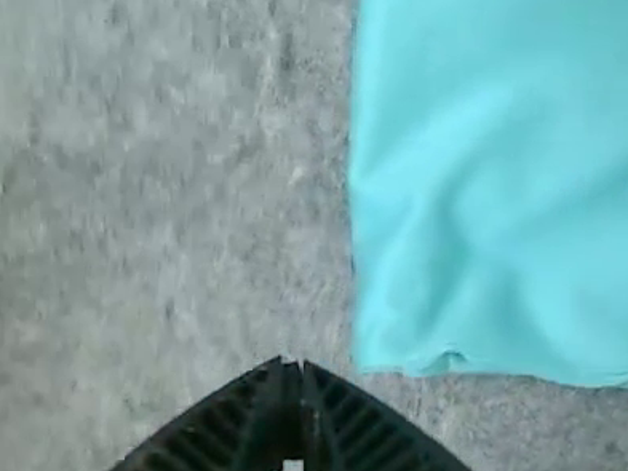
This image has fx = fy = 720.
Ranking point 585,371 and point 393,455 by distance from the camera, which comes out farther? point 585,371
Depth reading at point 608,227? about 232 millimetres
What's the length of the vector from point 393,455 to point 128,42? about 194 millimetres
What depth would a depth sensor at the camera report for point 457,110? about 237 millimetres
